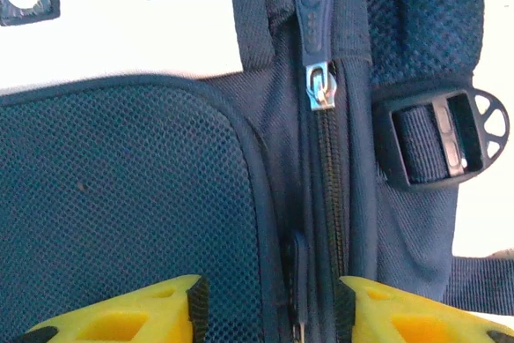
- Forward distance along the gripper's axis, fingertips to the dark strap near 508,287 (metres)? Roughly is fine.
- 0.04 metres
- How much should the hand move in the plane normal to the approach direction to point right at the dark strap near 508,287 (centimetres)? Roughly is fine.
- right by 10 centimetres, down by 4 centimetres
